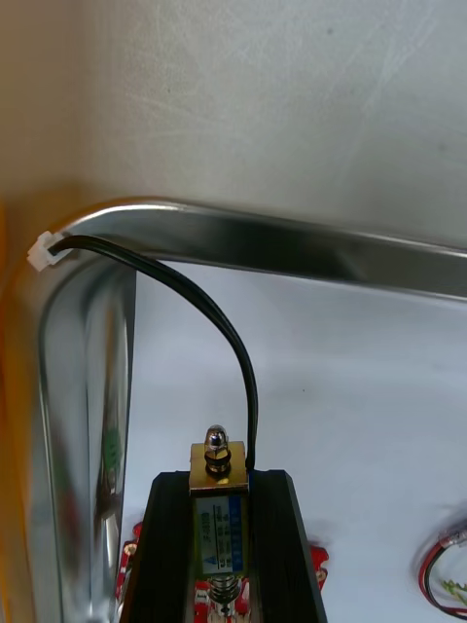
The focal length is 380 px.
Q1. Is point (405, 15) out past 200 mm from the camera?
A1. nope

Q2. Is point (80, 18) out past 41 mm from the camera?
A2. yep

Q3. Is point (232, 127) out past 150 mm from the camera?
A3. nope

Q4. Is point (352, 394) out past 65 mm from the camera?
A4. yep

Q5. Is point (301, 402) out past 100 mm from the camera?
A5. yep

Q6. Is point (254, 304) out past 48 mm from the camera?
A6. yep

